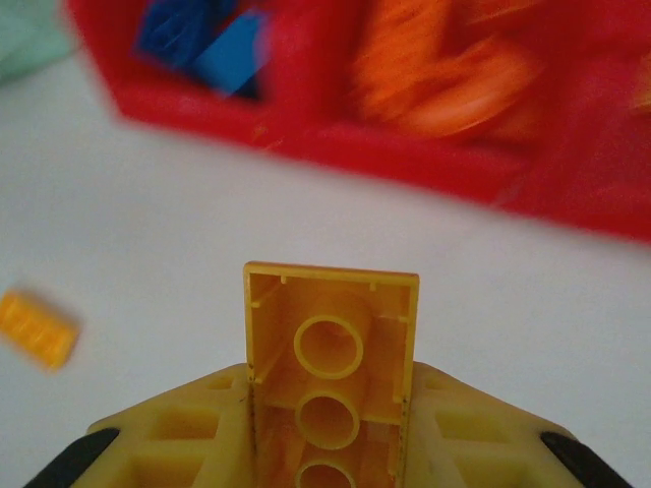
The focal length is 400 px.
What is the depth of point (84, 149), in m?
0.284
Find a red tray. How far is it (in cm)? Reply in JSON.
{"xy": [586, 175], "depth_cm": 15.4}
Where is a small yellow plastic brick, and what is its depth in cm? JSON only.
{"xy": [35, 327], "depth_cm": 27.7}
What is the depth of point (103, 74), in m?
0.217
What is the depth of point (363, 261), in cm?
23.1
